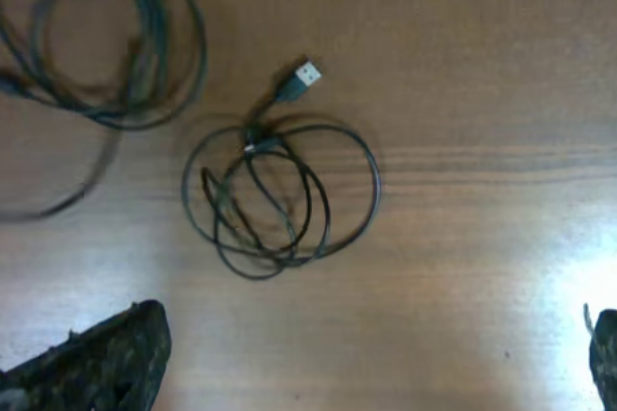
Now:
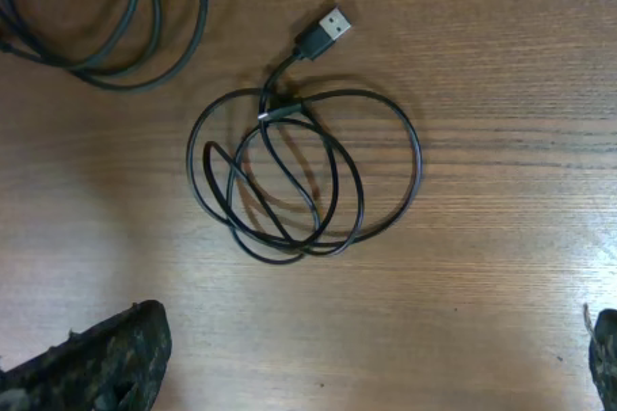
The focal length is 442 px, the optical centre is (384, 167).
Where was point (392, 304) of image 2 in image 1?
[360, 312]
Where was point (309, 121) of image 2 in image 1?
[286, 152]
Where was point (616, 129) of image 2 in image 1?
[531, 152]
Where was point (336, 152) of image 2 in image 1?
[309, 178]
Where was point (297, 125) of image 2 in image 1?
[276, 156]
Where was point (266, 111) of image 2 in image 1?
[251, 145]
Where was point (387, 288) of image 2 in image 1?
[354, 297]
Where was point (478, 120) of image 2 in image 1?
[423, 148]
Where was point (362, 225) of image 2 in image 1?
[330, 241]
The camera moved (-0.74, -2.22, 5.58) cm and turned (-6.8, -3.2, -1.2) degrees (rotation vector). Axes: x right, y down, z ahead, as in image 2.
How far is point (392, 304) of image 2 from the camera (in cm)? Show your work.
In image 1: (360, 312)
Lens distortion: small
With the camera's turn undone = (360, 312) rotated by (6.8, 3.2, 1.2) degrees = (383, 255)
Parallax in y = 255 − 304 = -49 px
Pixels from centre = 255 − 167 = 88 px
Depth = (focal length × move down − pixels from centre × move ahead) / parallax = (442 × (-2.22) − 88 × 5.58) / (-49) = (-981.24 − 491.04) / (-49) = -1472.28 / (-49) = 30.0 cm
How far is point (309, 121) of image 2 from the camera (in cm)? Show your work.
In image 1: (286, 152)
Lens distortion: small
With the camera's turn undone = (286, 152) rotated by (6.8, 3.2, 1.2) degrees = (312, 98)
Parallax in y = 98 − 121 = -23 px
Pixels from centre = 98 − 167 = -69 px
Depth = (focal length × move down − pixels from centre × move ahead) / parallax = (442 × (-2.22) − (-69) × 5.58) / (-23) = (-981.24 − (-385.02)) / (-23) = -596.22 / (-23) = 25.9 cm
